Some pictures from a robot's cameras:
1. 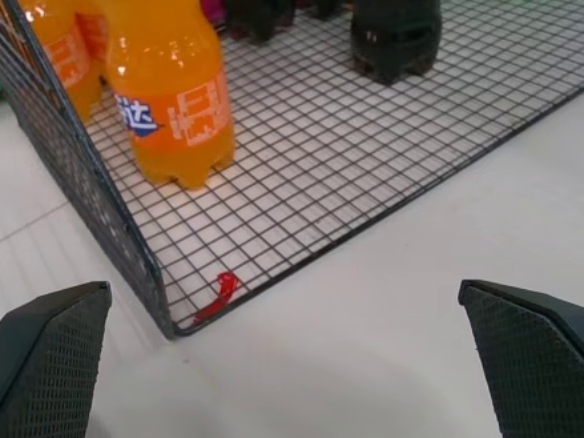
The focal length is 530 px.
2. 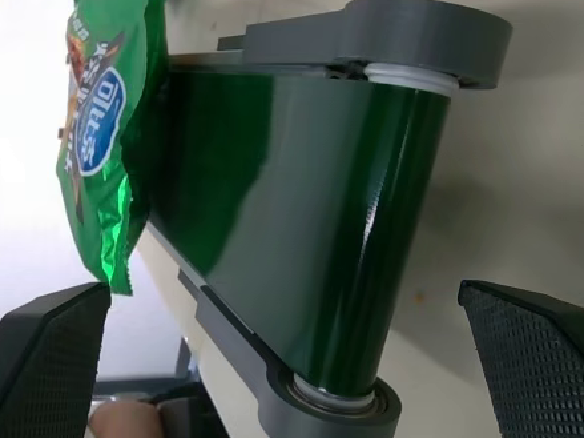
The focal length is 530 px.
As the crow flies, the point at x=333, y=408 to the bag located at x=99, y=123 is 14.5 cm.
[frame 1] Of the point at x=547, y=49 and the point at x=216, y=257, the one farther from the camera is the point at x=547, y=49.
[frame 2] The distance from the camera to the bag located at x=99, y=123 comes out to 20.4 cm.
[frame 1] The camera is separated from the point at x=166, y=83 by 25.6 cm.
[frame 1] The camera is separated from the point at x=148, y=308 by 23.2 cm.
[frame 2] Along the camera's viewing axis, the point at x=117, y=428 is 81.8 cm out.
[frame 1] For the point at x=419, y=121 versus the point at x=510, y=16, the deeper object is the point at x=510, y=16.
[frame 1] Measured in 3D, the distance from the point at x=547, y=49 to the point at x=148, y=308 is 31.8 cm.
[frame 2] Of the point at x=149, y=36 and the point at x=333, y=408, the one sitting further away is the point at x=149, y=36.
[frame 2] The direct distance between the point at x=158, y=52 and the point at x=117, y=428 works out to 78.1 cm.
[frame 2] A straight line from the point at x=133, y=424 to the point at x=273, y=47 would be 81.5 cm long.
